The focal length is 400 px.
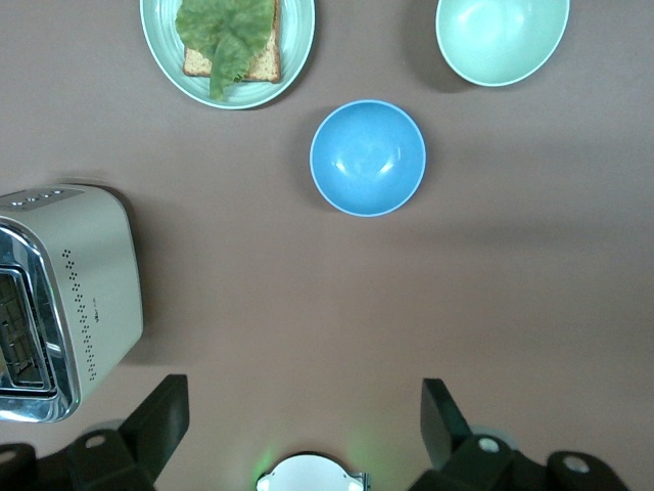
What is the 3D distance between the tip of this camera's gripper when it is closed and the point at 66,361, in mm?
388

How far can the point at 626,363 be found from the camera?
60.0 centimetres

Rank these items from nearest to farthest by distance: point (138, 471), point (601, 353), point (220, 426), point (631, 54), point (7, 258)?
point (138, 471), point (7, 258), point (631, 54), point (601, 353), point (220, 426)

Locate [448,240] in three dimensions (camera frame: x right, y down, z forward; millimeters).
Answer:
(163, -13, 549)

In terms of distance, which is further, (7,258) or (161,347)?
(161,347)

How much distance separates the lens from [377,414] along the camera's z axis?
65.3 cm

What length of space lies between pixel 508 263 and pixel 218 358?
0.46m

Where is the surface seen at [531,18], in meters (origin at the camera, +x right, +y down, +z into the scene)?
(0.224, -0.256, 0.436)

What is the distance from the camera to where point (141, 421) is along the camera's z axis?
11.6 centimetres

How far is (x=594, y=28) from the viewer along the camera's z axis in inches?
17.93

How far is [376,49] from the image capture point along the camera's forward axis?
47.4cm

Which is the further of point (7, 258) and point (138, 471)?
point (7, 258)

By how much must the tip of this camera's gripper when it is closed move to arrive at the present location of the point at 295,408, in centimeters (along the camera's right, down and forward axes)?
(-4.7, 20.1, 49.1)

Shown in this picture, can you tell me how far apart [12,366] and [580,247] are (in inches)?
28.49

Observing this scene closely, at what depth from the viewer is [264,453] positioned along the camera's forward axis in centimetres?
69.2

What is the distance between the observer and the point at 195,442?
691 millimetres

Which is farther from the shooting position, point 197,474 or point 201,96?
point 197,474

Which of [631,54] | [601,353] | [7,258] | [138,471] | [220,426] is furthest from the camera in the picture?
[220,426]

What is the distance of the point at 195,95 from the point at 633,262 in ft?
2.04

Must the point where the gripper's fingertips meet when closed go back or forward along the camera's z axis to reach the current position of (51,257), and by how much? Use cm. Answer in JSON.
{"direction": "forward", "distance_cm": 23.5}

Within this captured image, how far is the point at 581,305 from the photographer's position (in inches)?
22.49

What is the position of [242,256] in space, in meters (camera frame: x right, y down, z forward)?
(-0.126, 0.009, 0.570)

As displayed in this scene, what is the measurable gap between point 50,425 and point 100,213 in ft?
1.50

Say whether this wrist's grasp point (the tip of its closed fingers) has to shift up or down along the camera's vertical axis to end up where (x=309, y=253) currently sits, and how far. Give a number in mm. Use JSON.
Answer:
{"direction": "up", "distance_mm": 58}

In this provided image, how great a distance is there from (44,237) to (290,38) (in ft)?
1.14

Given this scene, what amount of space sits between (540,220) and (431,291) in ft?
0.57

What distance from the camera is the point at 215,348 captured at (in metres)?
0.62
